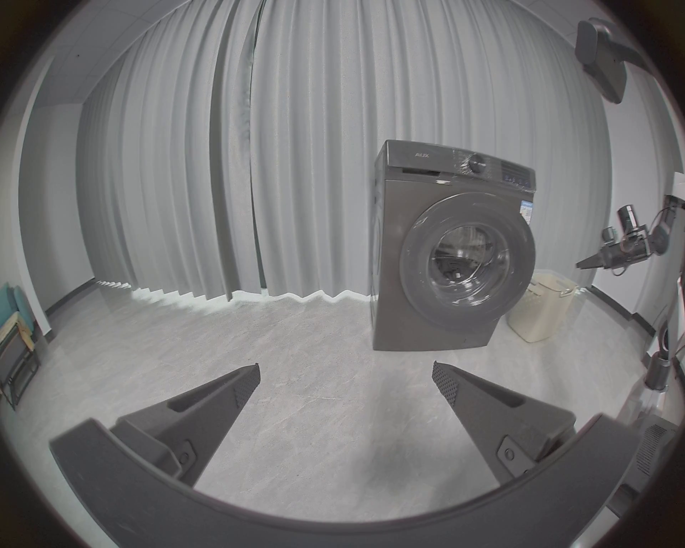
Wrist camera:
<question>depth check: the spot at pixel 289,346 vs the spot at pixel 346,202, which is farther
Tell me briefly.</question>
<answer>the spot at pixel 346,202</answer>
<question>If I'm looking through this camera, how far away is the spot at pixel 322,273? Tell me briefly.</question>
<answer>Approximately 1223mm.</answer>
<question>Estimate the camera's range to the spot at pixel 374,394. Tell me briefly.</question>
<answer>The camera is 624mm from the spot at pixel 374,394.</answer>
